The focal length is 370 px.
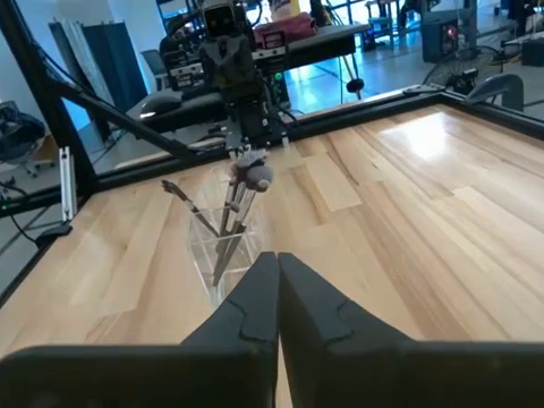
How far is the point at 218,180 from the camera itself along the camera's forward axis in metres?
0.641

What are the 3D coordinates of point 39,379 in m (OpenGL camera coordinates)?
(-0.022, -0.017, -0.033)

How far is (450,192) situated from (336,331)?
0.429m

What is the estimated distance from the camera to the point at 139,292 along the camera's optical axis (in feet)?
1.304

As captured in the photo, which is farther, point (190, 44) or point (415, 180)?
point (190, 44)

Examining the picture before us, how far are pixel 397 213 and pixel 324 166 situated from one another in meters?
0.188

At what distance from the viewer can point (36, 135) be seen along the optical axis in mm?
857

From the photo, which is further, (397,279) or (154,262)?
(154,262)

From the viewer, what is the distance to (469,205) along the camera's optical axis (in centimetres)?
41.2

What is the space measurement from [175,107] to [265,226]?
2.282 feet

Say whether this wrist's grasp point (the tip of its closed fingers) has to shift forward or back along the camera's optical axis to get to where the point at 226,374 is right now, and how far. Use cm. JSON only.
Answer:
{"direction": "back", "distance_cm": 7.5}

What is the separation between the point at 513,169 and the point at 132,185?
63.4 cm

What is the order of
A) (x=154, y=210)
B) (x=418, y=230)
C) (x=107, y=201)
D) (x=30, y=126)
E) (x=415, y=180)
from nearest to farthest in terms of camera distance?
(x=418, y=230) < (x=415, y=180) < (x=154, y=210) < (x=107, y=201) < (x=30, y=126)

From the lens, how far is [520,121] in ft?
1.779

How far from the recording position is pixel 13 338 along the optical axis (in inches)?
14.69

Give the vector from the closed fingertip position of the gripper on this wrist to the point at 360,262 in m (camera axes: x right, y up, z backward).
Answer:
(0.084, -0.038, -0.258)

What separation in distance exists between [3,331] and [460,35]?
16.232 feet

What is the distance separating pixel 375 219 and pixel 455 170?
0.142 metres

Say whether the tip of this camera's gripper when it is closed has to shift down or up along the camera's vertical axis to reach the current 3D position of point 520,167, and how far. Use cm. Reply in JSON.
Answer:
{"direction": "up", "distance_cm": 6.3}

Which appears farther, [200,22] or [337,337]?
[200,22]

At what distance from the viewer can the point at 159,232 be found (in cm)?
51.5

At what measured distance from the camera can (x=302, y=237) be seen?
1.404 feet

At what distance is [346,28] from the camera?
1.025 m

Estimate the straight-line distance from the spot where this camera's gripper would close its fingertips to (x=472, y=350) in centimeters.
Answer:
7.4

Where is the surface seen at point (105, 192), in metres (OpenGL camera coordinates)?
(-0.340, 0.024, -0.727)

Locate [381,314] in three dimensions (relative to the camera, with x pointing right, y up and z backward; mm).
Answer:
(88, -89, -304)

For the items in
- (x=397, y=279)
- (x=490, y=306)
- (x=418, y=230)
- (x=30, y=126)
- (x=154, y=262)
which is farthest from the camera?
(x=30, y=126)
